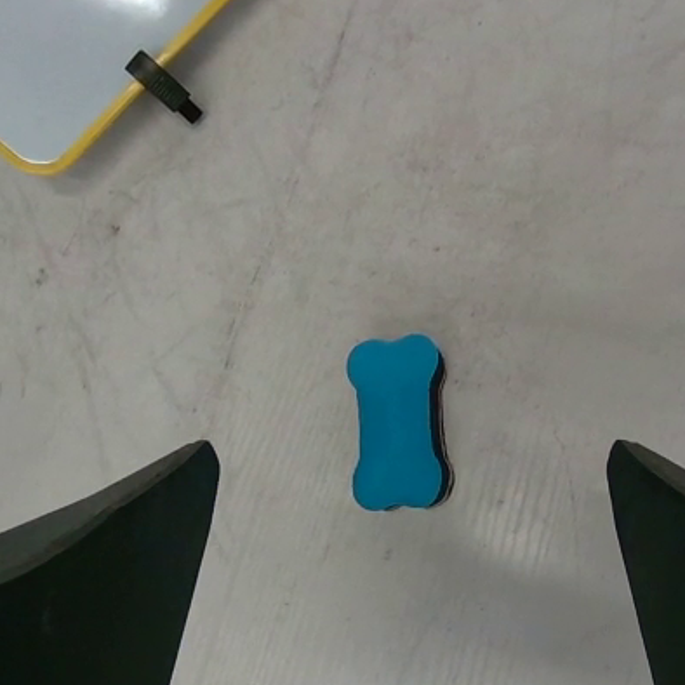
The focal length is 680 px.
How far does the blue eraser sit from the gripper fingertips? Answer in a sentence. It's 12.7 cm.
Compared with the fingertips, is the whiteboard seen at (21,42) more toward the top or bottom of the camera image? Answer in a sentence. The whiteboard seen at (21,42) is nearer the top of the camera image than the fingertips.
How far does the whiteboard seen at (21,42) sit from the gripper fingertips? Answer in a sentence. It's 33.1 cm.
